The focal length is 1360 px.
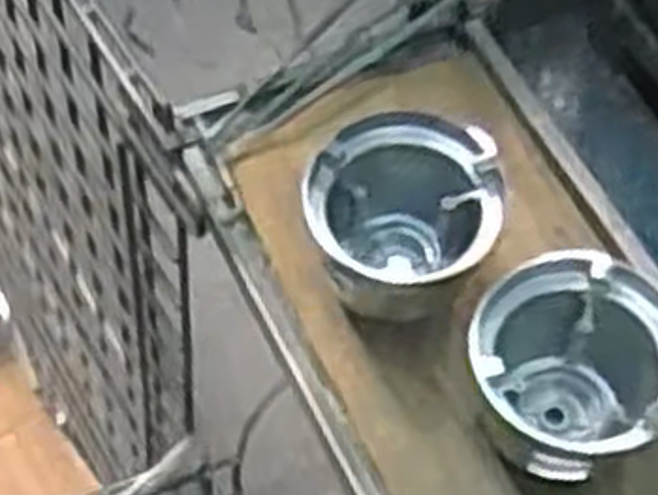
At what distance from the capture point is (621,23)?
2.736ft

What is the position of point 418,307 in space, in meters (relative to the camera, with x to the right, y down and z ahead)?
(0.042, 0.029, 0.659)

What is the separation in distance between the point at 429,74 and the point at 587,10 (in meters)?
0.14

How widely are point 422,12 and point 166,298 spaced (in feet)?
0.73

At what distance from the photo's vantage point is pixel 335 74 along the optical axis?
0.76m

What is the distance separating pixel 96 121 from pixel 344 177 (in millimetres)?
187

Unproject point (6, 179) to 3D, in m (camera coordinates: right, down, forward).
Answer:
(-0.274, -0.058, 1.142)

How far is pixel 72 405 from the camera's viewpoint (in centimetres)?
132.0

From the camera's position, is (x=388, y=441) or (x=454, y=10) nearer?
(x=388, y=441)

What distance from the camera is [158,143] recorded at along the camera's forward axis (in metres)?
0.68

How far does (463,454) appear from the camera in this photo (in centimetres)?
65.6

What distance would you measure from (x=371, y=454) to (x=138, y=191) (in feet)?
0.69

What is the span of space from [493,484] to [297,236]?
0.526 feet

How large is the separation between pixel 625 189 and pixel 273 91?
0.23m

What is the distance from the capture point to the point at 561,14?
2.806 ft

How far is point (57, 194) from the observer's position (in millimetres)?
1015

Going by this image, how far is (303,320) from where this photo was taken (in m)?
0.69

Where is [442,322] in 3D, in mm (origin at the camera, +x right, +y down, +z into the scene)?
(54, 36, 664)

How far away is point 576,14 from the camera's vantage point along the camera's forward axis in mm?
855

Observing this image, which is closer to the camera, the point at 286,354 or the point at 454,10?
the point at 286,354
